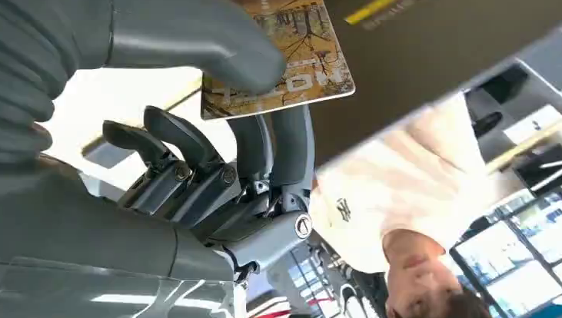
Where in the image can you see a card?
[307,51]

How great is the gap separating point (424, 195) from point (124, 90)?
68.0cm

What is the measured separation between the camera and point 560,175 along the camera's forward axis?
2.614 metres

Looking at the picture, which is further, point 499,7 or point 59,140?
point 59,140

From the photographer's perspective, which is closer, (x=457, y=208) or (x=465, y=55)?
(x=465, y=55)

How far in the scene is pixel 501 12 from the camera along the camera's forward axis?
0.261 metres

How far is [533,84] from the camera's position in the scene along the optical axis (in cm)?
255.7

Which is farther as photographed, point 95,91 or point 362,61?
point 95,91

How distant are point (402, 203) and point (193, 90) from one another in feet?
1.921

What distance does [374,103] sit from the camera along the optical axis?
0.829 feet

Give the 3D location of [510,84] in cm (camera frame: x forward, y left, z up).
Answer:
(270.5, -188.0, 61.6)

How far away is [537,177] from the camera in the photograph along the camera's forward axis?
8.682 feet

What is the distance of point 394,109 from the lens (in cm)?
24.2

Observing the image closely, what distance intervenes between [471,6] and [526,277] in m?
5.307

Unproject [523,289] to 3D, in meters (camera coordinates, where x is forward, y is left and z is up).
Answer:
(4.299, -3.163, -1.709)

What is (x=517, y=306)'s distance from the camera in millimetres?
4306

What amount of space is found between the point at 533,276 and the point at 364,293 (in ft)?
12.532

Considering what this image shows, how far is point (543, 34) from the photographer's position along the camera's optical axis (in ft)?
0.765
